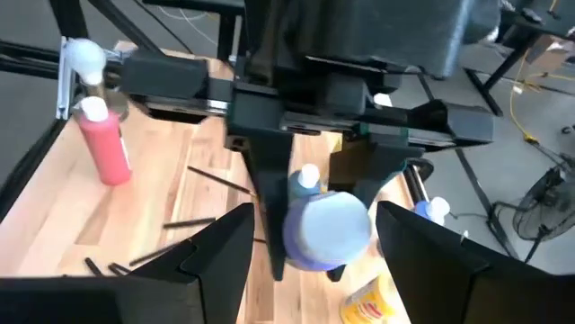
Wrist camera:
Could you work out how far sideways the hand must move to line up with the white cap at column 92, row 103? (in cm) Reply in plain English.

Something like 28.4 cm left.

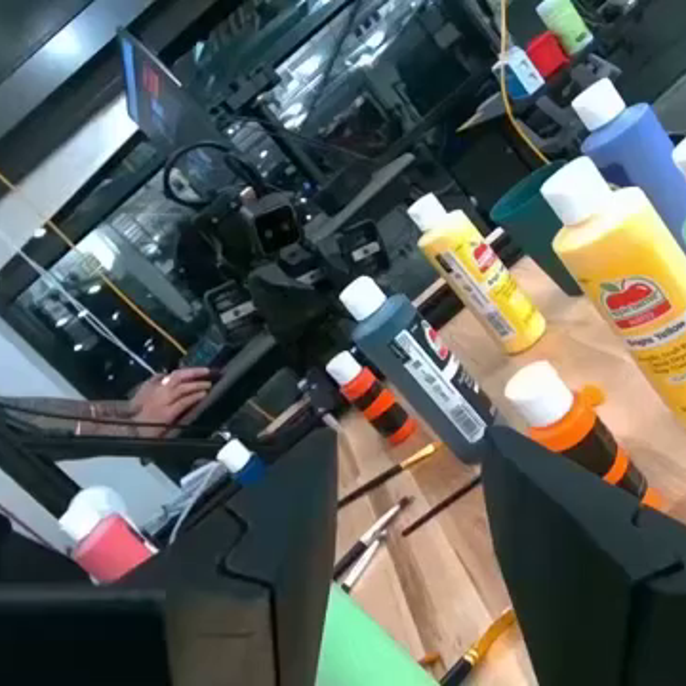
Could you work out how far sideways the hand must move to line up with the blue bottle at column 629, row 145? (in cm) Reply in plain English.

Something like 16.4 cm right.

